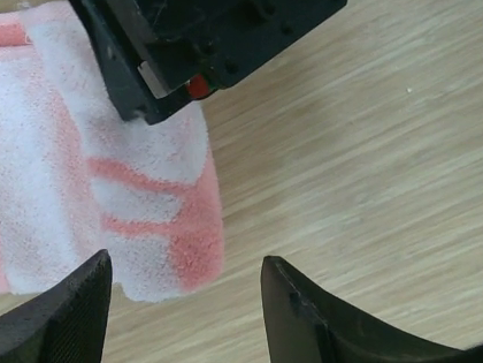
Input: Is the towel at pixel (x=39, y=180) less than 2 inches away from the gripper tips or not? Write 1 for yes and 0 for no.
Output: 0
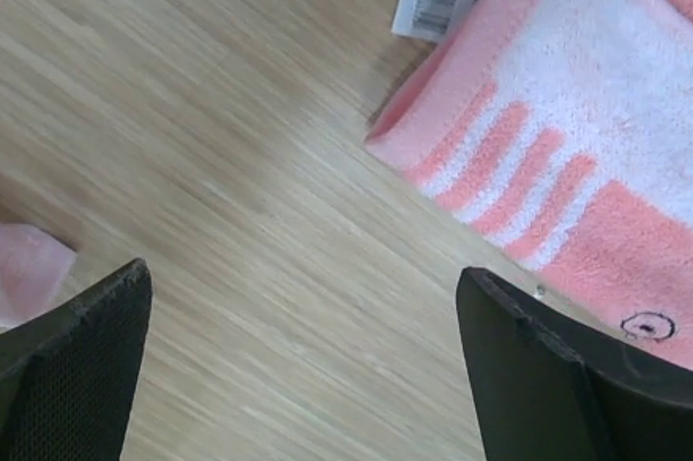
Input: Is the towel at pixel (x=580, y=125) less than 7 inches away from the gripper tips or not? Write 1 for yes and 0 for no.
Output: 1
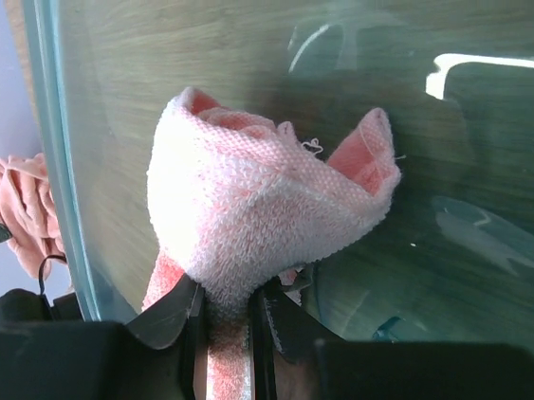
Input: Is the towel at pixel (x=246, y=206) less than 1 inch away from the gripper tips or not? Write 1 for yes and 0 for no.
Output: 0
